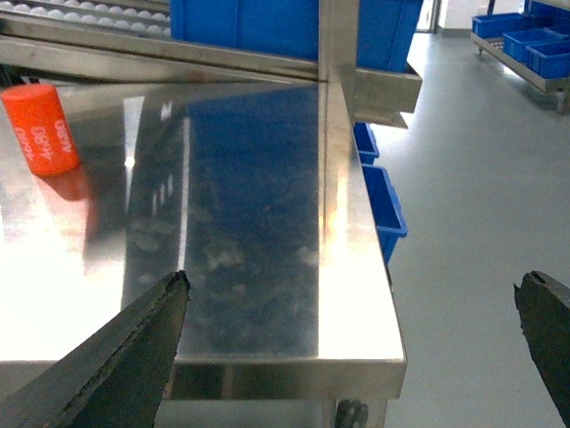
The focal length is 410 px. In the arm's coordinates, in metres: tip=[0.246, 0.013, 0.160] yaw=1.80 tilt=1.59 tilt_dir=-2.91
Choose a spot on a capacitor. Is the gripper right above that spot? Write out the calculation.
Capacitor: pixel (41, 128)
Where the gripper would land: below the image
Offset right in the image ~ -0.278 m
Offset up in the image ~ 0.295 m
Image right, in the arm's axes = (cos(yaw), sin(yaw)) = (cos(1.80), sin(1.80)) = (-0.227, 0.974)
Image up, in the arm's axes = (-sin(yaw), cos(yaw)) = (-0.974, -0.227)
Move = offset right * image right + offset up * image up = -0.278 * (-0.227, 0.974) + 0.295 * (-0.974, -0.227) = (-0.224, -0.338) m
Goal = tip + move = (0.246, 0.013) + (-0.224, -0.338) = (0.022, -0.325) m
Distance to move = sqrt((-0.224)**2 + (-0.338)**2) = 0.405 m
Lined up (within 0.02 m)? 0.405 >= 0.02, so no
